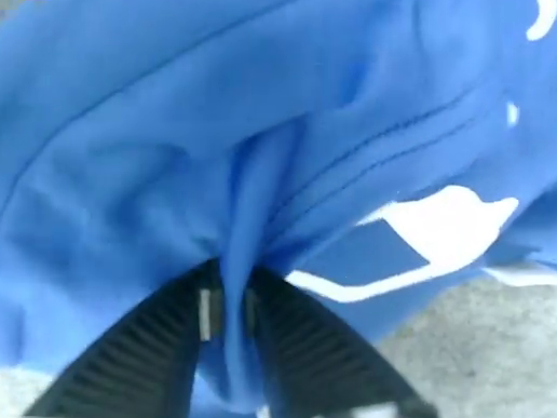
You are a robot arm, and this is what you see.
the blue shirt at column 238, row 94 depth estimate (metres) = 0.110
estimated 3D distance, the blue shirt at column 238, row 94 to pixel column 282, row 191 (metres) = 0.028
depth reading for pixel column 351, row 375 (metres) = 0.090
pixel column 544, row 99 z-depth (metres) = 0.119
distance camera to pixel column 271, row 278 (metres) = 0.126
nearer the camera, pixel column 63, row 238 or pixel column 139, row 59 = pixel column 139, row 59
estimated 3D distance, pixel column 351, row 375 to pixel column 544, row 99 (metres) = 0.081
